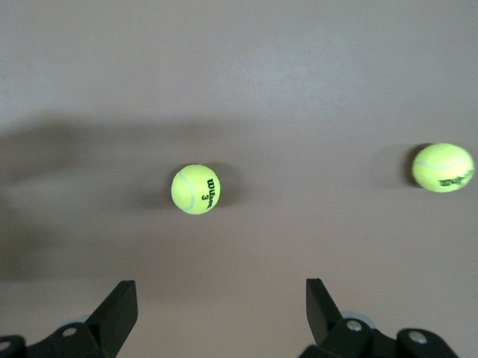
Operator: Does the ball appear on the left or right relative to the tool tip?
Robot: Left
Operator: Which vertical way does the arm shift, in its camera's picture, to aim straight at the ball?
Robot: Up
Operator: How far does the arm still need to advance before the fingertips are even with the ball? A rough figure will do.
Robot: 21 centimetres
